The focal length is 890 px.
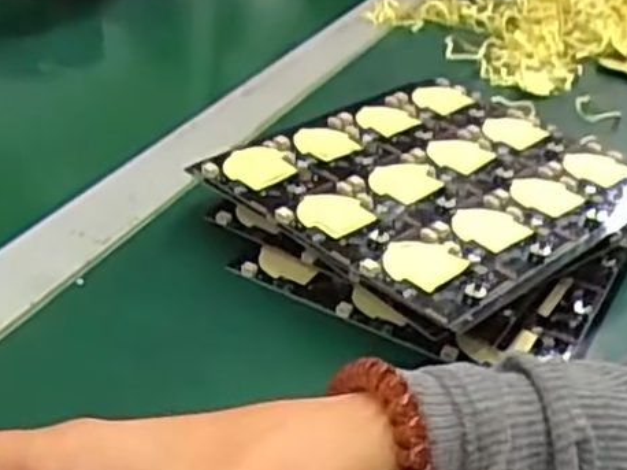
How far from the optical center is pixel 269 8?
1.49 metres

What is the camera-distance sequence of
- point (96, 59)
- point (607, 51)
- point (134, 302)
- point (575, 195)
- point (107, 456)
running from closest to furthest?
point (107, 456) < point (134, 302) < point (575, 195) < point (607, 51) < point (96, 59)

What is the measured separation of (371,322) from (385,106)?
151 mm

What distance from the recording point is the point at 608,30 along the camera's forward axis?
716mm

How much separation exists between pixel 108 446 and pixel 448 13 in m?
0.60

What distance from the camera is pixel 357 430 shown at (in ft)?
0.76

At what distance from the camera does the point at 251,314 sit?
39.2 centimetres

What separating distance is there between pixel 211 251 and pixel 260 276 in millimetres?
29

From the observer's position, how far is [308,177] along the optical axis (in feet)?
1.39

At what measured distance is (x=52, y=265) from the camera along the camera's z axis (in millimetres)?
406

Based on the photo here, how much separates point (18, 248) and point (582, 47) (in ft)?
1.55

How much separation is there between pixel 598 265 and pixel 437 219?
0.10 m

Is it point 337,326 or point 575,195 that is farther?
point 575,195

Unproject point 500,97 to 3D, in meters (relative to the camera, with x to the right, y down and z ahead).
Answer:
(0.127, -0.093, 0.615)

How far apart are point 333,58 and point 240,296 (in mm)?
317

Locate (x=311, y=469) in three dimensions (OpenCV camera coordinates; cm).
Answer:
(-0.1, 5.9, 22.3)

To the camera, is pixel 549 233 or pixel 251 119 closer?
pixel 549 233

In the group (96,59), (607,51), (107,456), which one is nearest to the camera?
(107,456)

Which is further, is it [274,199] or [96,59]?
[96,59]

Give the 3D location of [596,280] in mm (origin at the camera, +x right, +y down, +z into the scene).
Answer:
(139, 22, 442)

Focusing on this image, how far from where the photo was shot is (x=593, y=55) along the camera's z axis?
0.69 m

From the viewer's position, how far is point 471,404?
9.51 inches

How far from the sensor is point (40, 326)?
1.189 feet
